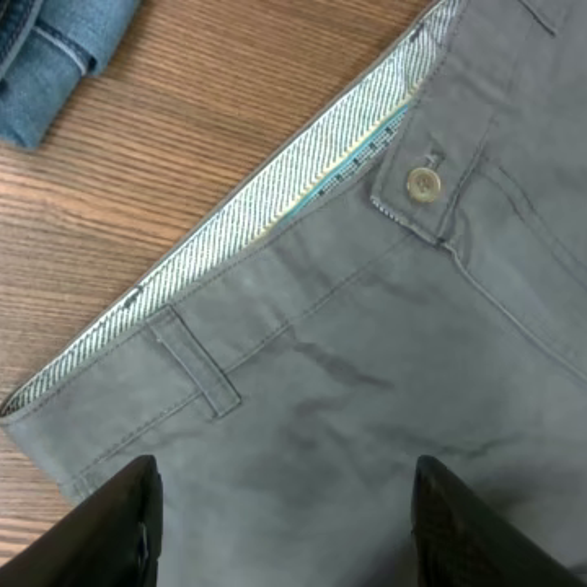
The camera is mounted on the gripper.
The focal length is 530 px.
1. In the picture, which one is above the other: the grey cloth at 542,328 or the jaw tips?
the grey cloth at 542,328
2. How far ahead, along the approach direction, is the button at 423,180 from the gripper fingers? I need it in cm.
around 15.8 cm
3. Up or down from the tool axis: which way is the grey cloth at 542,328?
down
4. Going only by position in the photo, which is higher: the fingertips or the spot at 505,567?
the fingertips
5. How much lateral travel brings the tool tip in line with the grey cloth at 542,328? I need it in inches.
right by 4.9 in
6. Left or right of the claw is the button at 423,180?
right
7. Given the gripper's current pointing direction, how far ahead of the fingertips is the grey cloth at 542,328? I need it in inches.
around 6.2 in
